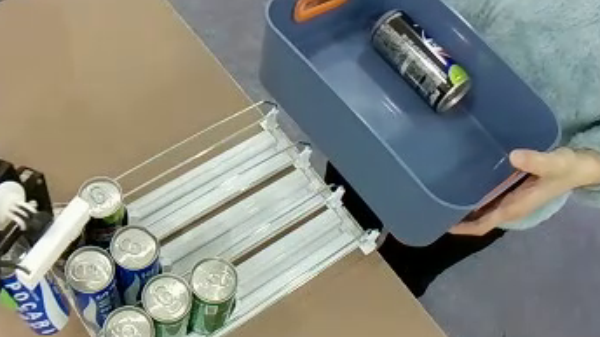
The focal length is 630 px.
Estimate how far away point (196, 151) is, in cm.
87.1
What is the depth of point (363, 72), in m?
0.716
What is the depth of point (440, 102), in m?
0.684
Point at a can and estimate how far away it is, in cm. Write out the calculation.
Position in the image: (421, 63)
Opposite edges: (403, 76), (435, 44)
Apparent size = √((435 − 403)² + (76 − 44)²) = 45 px
Physical size ≈ 5.2 cm
Depth = focal length × physical size / apparent size = 630 × 5.2 / 45 = 72.8 cm
